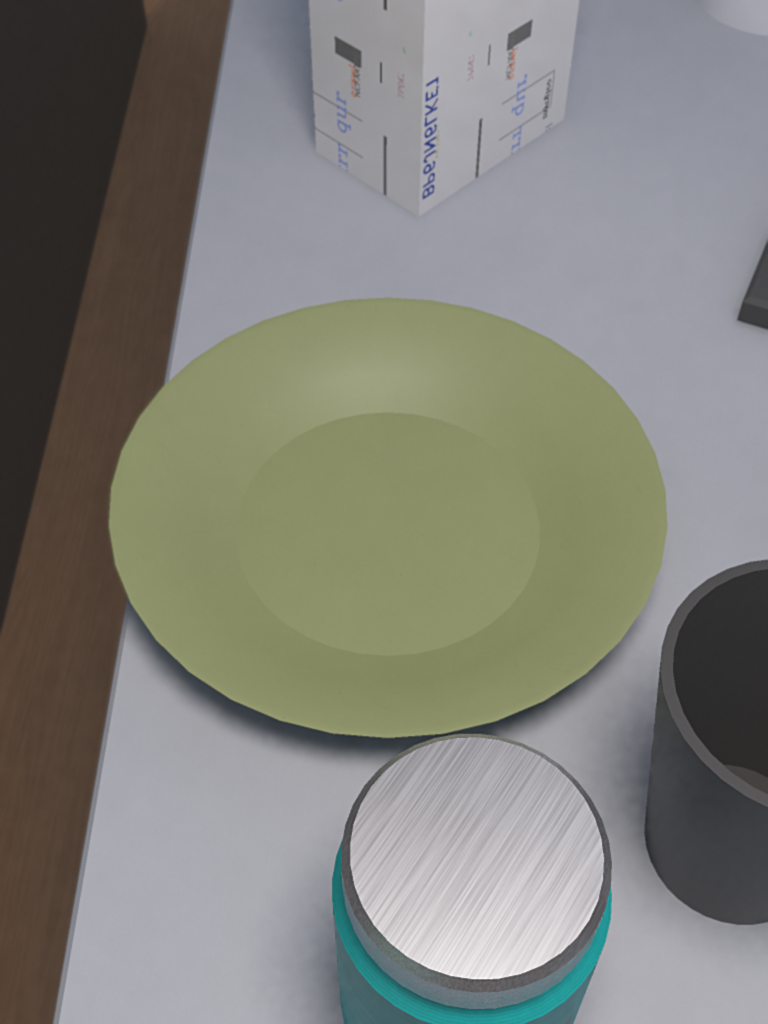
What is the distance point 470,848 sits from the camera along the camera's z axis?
0.277 m

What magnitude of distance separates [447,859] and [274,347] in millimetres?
254

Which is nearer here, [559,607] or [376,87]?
[559,607]

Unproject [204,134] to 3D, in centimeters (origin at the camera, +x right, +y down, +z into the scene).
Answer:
(-26.7, -56.2, 191.7)

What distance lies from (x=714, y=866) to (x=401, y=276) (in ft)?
0.942

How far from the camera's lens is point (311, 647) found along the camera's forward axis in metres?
0.419

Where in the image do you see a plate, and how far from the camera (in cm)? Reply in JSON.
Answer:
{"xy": [388, 517], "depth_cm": 45.4}

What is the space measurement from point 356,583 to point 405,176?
202mm

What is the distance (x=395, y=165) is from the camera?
1.802 ft

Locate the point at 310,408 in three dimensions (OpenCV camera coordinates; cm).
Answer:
(-2.7, -3.9, 48.1)

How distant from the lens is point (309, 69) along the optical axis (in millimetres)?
626

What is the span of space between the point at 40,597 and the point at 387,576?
3.430 ft

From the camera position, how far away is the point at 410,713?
38.8 centimetres

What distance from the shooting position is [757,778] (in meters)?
0.393

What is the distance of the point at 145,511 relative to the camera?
0.436 m

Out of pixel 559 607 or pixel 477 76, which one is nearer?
pixel 559 607

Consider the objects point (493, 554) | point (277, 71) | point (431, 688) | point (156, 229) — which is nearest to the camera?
point (431, 688)

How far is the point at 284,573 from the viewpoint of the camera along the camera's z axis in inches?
17.28
